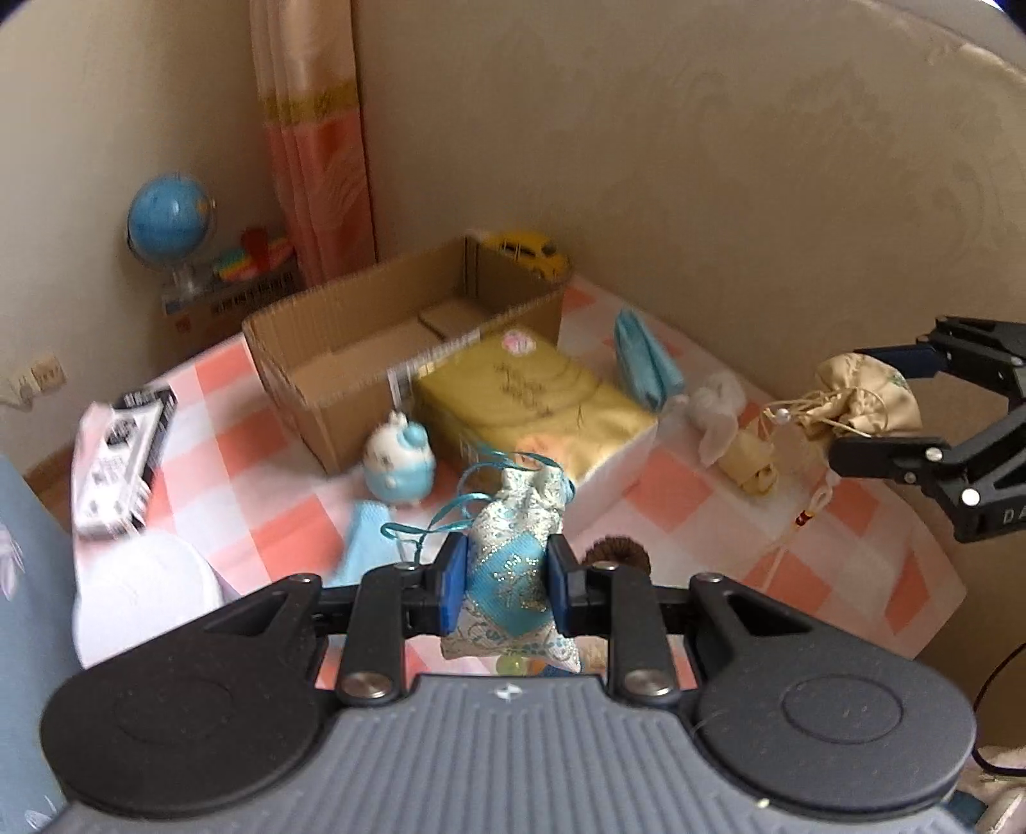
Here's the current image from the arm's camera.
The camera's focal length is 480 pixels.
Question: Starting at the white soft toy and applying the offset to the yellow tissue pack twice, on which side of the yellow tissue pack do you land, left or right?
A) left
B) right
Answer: A) left

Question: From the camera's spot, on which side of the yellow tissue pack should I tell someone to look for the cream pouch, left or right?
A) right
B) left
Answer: A) right

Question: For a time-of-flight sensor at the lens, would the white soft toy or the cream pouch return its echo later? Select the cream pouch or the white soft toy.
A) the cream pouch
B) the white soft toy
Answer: B) the white soft toy

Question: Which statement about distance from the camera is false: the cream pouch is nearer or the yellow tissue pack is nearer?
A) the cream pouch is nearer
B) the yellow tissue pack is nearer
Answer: B) the yellow tissue pack is nearer

